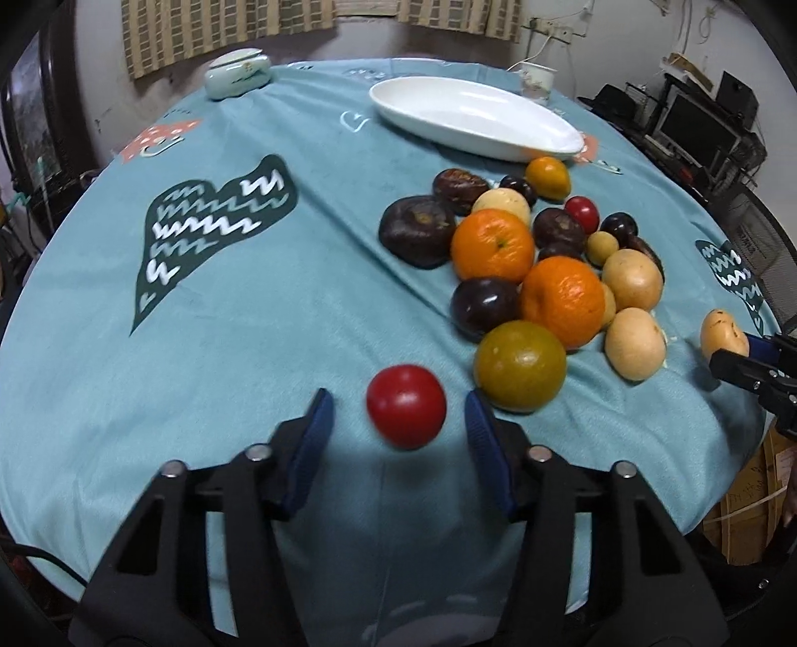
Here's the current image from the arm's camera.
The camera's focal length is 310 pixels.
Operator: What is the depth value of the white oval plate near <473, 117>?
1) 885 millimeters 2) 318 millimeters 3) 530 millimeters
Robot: 2
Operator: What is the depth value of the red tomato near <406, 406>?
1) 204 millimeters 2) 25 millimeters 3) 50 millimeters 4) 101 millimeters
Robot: 4
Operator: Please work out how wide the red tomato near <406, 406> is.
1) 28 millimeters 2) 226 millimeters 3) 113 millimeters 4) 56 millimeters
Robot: 1
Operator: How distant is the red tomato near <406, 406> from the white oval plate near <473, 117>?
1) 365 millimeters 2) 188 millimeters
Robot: 1
